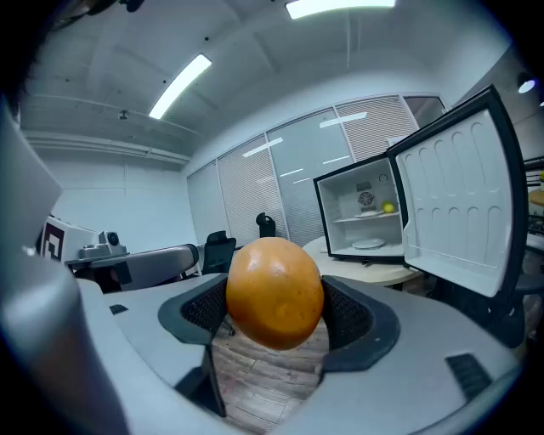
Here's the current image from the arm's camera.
How far back from the lens is the fruit seen at (x=274, y=292)?
1: 0.02 metres 2: 0.04 metres 3: 0.11 metres 4: 0.06 metres
Answer:
4
From where this photo was taken, how far away is the fridge seen at (x=367, y=189)?
1: 5.19 metres 2: 1.27 metres 3: 2.57 metres 4: 0.63 metres
Answer:
4
I'm wondering how far the fruit seen at (x=274, y=292) is from point (x=160, y=222).
1: 3.00 metres 2: 1.93 metres
Answer:
1
